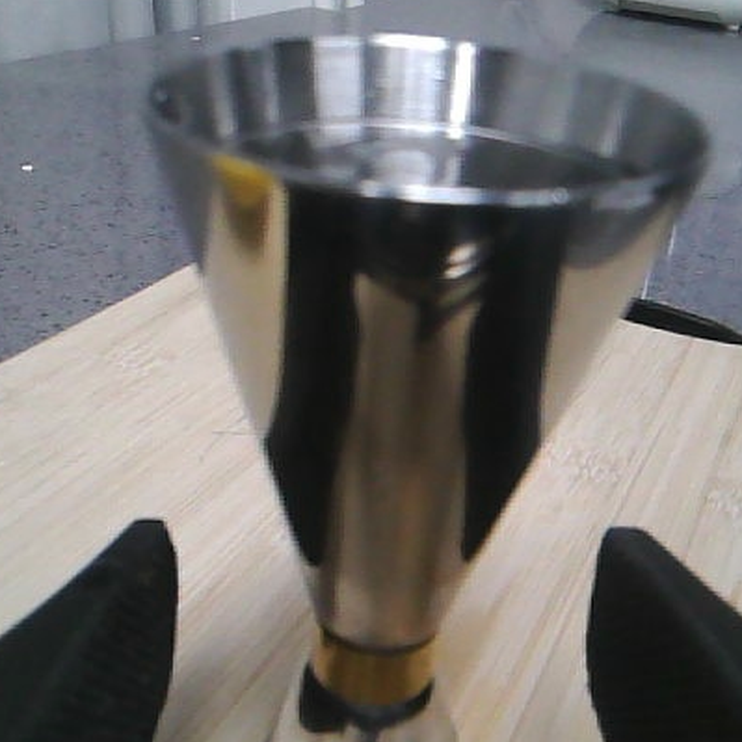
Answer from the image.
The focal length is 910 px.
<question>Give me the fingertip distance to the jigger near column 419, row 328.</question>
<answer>5.8cm</answer>
